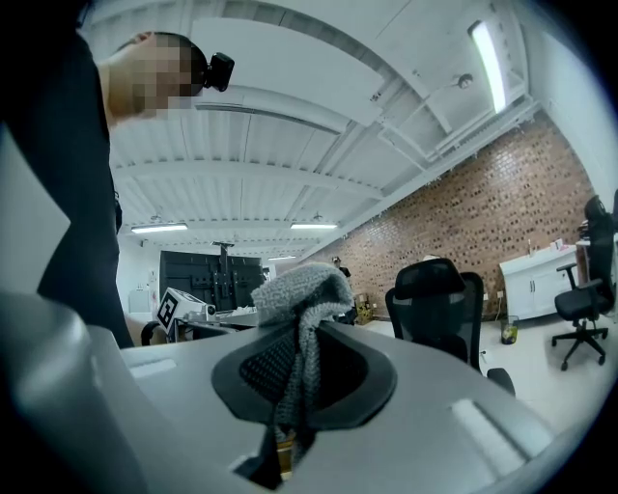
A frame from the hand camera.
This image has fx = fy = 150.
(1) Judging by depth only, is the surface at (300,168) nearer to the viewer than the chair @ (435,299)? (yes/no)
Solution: No.
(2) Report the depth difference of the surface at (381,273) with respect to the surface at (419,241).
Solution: Around 0.79 metres deeper.
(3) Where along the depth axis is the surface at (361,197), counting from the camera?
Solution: The depth is 3.18 metres.
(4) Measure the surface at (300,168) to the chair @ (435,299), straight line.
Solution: approx 2.25 metres
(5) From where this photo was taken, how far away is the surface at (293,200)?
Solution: That's 2.89 metres.
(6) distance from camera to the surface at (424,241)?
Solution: Depth: 2.25 metres.
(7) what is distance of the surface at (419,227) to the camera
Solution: It's 2.32 metres away.
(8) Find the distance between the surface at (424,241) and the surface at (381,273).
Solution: It's about 1.20 metres.
